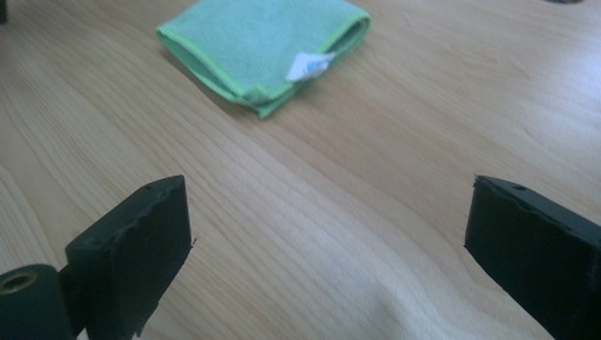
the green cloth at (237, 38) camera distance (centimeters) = 22.5
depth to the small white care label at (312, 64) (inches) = 8.1
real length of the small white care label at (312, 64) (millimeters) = 25
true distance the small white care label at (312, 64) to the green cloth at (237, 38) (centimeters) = 6.3
